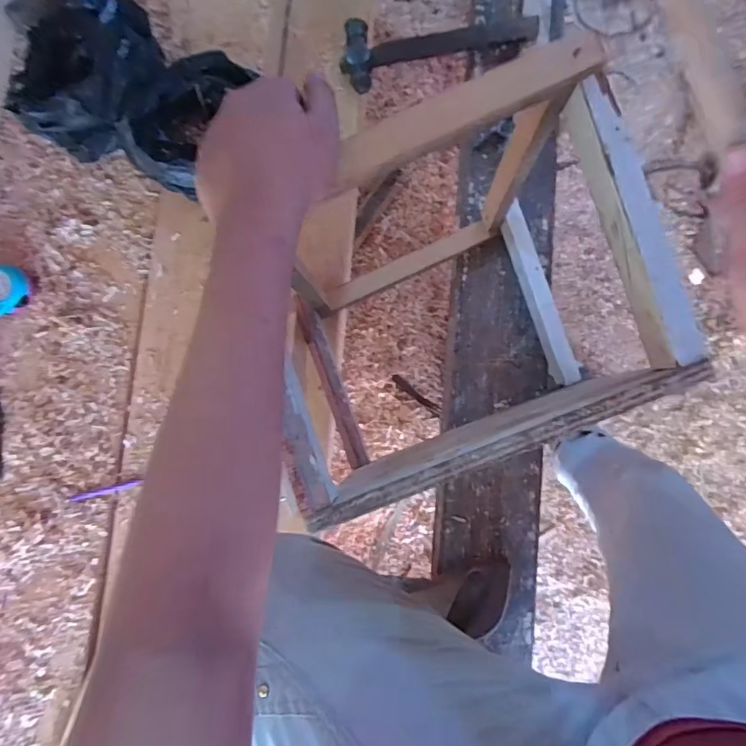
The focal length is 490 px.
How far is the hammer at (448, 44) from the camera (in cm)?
72.1
